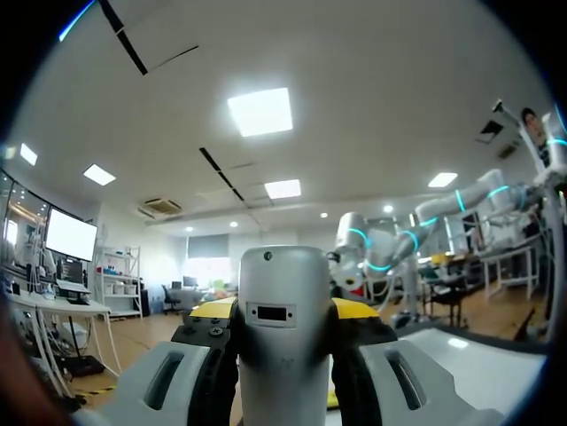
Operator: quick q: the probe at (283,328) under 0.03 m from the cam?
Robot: no
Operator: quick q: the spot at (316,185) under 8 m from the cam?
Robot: yes
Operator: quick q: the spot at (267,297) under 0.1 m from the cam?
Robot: yes
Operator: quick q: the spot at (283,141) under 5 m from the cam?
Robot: yes
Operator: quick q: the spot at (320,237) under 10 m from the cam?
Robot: yes
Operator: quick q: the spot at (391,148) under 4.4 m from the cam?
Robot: yes
